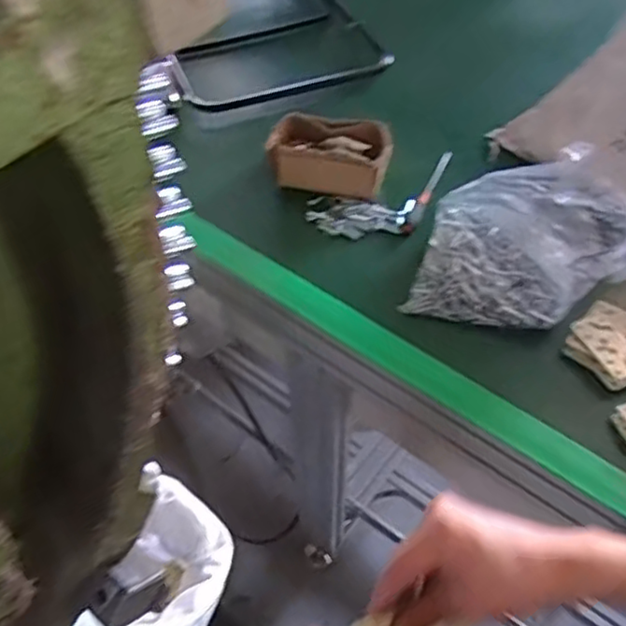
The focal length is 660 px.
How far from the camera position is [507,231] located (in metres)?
0.774

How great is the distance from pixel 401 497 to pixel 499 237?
742 millimetres

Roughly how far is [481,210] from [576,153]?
0.399 feet

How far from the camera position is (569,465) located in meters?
0.629

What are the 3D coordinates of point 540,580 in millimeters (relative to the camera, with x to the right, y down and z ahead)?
(130, 153, 380)

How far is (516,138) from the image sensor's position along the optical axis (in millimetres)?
938

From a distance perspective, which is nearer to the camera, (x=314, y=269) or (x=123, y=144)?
(x=123, y=144)

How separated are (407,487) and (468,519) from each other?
992mm

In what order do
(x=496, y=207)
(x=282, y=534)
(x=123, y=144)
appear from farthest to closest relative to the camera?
(x=282, y=534), (x=496, y=207), (x=123, y=144)

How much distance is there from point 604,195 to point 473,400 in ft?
0.885

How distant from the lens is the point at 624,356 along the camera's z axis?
0.690 m

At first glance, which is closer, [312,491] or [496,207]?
[496,207]

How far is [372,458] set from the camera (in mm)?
1399

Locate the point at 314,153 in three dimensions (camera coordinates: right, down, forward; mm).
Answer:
(2, -201, 839)

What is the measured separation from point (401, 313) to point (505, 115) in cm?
57.1

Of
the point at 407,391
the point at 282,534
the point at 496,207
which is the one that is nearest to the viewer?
the point at 407,391

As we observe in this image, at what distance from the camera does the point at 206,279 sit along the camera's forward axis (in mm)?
832

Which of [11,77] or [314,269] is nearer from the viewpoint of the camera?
[11,77]

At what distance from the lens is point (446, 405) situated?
68.1 centimetres

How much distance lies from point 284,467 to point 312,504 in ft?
0.298

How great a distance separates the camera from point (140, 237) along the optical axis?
156 millimetres

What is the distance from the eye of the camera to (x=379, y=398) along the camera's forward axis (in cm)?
75.9

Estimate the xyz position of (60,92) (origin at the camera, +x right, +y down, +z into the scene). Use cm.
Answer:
(-4.3, -3.8, 11.4)
